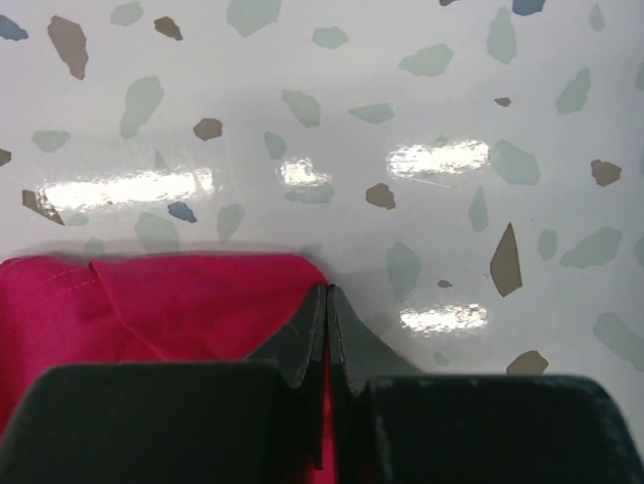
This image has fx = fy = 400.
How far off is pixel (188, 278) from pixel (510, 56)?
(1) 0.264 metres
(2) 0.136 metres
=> 2
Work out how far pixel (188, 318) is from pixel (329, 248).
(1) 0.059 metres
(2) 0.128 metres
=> 1
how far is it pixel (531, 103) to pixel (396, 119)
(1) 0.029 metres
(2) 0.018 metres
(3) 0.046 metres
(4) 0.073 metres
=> 3
